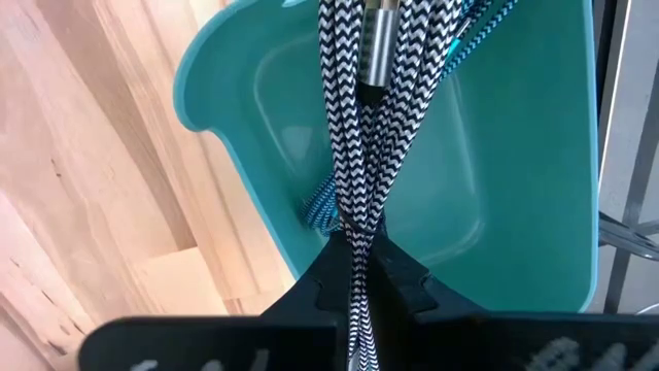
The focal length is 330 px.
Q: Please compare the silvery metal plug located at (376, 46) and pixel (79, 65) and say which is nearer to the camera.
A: the silvery metal plug located at (376, 46)
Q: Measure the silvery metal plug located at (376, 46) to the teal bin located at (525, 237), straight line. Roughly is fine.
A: approx. 0.18 m
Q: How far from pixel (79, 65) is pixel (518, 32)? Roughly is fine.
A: approx. 0.22 m
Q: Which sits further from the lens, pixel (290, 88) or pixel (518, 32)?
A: pixel (290, 88)
